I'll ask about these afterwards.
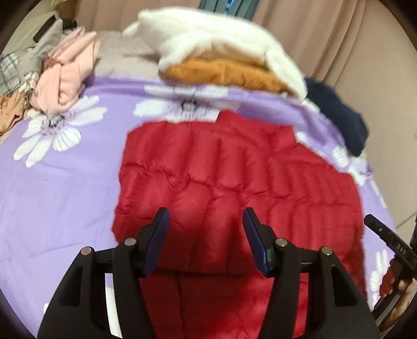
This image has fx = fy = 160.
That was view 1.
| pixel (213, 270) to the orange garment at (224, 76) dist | 380 mm |
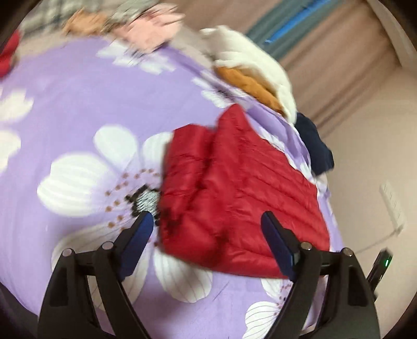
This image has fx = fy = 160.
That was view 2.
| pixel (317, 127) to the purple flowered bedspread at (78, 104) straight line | 1822 mm |
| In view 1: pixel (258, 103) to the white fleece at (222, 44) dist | 178 mm |
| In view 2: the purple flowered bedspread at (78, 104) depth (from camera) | 177 mm |
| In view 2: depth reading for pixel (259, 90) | 579 mm |
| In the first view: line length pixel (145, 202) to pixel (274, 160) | 219 mm |
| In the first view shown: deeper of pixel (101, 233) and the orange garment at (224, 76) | the orange garment at (224, 76) |
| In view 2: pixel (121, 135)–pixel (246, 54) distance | 595 mm |
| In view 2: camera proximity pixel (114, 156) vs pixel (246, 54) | pixel (114, 156) |
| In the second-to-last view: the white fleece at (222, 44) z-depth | 303 mm |
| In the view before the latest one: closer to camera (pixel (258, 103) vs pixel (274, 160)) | pixel (274, 160) |
